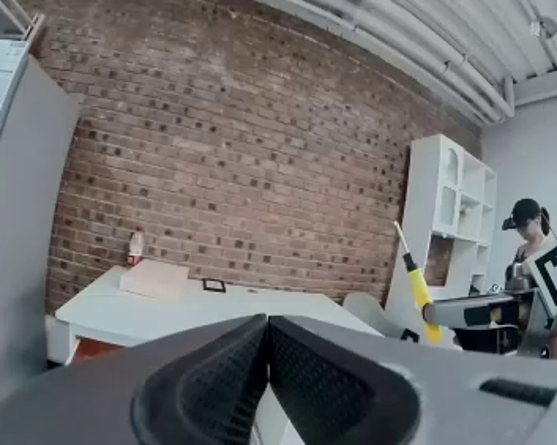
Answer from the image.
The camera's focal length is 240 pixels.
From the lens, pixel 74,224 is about 960 millimeters away.
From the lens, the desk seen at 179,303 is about 877 millimeters away.
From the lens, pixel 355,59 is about 1471 millimeters away.
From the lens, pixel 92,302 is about 654 millimeters away.
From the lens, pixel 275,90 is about 1274 millimeters away.
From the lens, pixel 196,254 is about 1200 millimeters away.
